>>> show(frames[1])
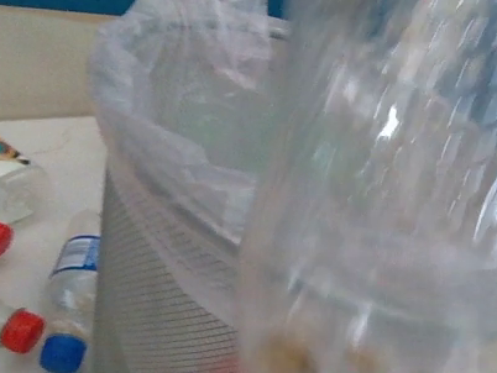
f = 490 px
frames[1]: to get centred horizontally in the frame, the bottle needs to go right.
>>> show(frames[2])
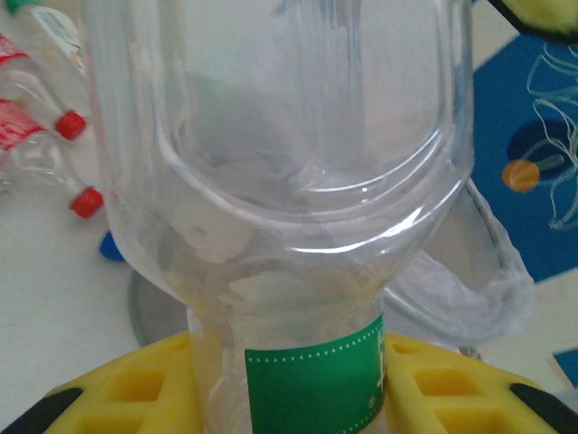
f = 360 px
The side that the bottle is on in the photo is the left.
